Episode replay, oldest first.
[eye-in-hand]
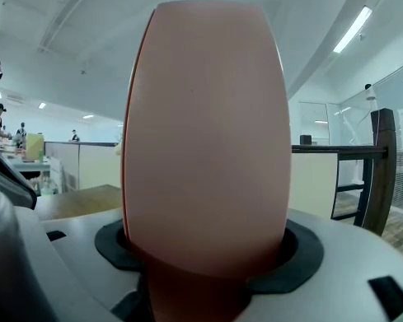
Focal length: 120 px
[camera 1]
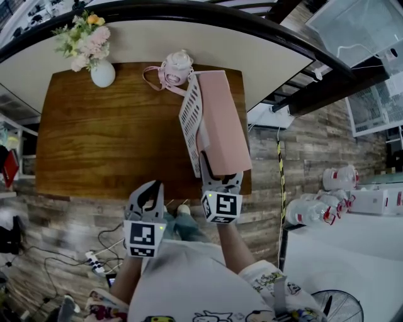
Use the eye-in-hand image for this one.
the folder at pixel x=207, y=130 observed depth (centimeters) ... 5.7
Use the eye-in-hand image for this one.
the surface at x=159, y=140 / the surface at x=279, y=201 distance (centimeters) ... 7.0
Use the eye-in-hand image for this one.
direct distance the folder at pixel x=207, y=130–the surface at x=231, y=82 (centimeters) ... 2.9
